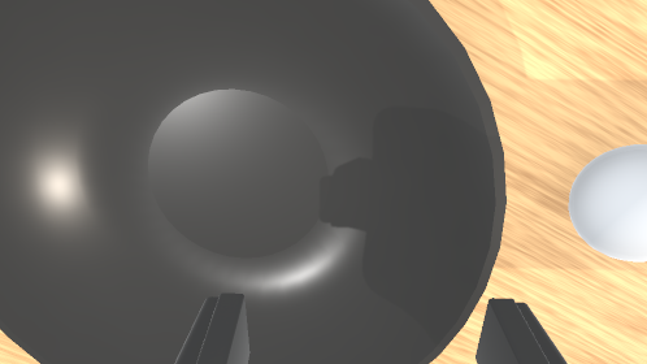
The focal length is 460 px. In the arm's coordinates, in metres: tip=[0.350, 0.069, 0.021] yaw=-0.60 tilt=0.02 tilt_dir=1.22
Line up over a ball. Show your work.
Ball: pixel (639, 203)
Where the gripper would land: (353, 212)
Offset right in the picture ≈ 0.085 m
Offset up in the picture ≈ 0.019 m
Picture right, in the arm's axes = (cos(yaw), sin(yaw)) = (cos(-0.60), sin(-0.60)) = (0.825, -0.565)
Picture up, in the arm's axes = (-sin(yaw), cos(yaw)) = (0.565, 0.825)
Move = offset right · picture right + offset up · picture up = 0.085 · (0.825, -0.565) + 0.019 · (0.565, 0.825) = (0.081, -0.032) m
Goal = tip + move = (0.350, 0.069) + (0.081, -0.032) = (0.431, 0.037) m
Distance to move = √(0.081² + (-0.032)²) = 0.087 m
Lined up already (within 0.02 m)? 0.087 ≥ 0.02, so no
